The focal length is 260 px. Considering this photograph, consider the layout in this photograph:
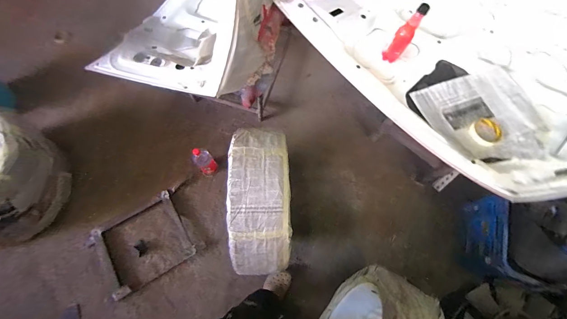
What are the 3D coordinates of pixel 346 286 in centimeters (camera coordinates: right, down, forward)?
(29.6, 59.9, 124.4)

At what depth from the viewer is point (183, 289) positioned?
1356mm

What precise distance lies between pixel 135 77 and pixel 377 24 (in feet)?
3.005

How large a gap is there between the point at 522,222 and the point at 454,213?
10.68 inches

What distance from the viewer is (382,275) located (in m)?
1.001

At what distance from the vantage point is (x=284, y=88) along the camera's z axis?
179.0 centimetres

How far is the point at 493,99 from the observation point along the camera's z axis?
0.882 m

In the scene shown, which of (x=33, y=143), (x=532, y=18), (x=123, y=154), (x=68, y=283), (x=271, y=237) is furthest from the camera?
(x=123, y=154)

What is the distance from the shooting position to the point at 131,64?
101.2 centimetres

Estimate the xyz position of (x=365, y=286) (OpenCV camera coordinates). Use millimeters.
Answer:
(367, 570, 1178)

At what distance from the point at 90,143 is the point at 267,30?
126.2cm

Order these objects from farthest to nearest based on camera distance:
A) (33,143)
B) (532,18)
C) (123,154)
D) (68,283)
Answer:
(123,154) > (68,283) > (33,143) > (532,18)

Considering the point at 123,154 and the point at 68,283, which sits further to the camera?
the point at 123,154

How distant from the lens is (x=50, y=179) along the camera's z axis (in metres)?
1.268

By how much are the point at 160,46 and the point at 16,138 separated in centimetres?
72.3

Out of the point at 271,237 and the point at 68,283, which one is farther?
the point at 68,283

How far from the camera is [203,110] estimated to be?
1718mm

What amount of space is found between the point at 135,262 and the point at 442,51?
1676 mm

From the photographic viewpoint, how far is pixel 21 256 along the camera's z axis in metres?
1.296

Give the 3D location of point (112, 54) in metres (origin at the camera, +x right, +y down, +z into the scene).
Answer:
(-0.678, -0.415, 1.043)

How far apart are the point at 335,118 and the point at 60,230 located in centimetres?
164.8

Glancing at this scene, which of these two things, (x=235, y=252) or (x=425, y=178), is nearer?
(x=235, y=252)

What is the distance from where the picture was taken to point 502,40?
0.964m
